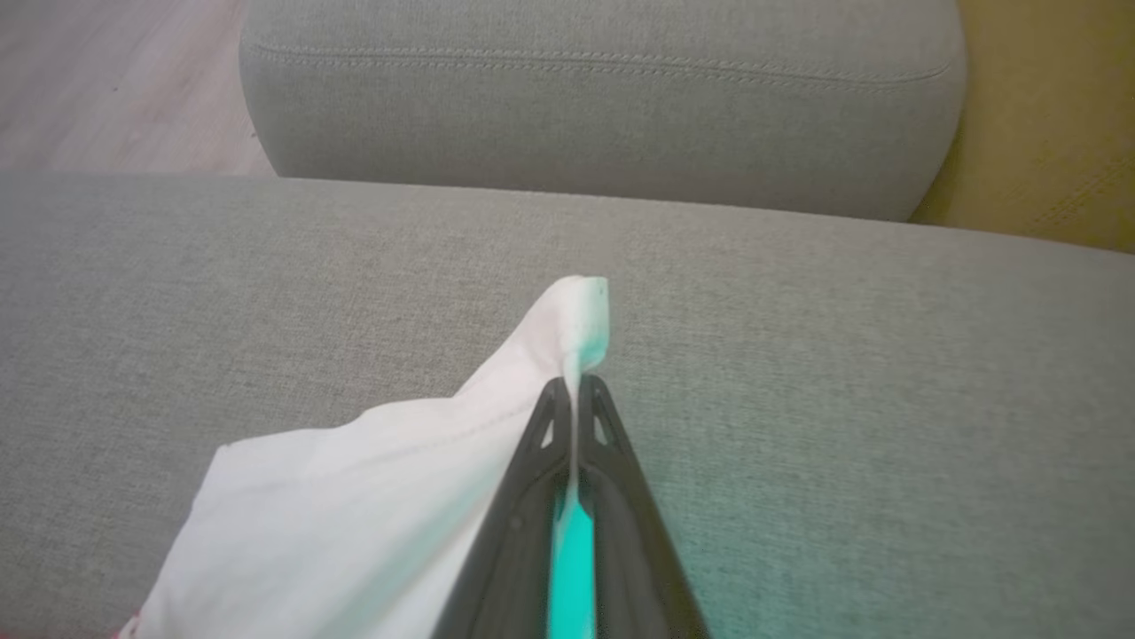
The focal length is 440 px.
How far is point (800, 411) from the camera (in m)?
0.139
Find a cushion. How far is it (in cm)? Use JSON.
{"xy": [766, 103], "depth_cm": 27.7}
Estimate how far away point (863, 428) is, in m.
0.135
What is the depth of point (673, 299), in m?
0.162
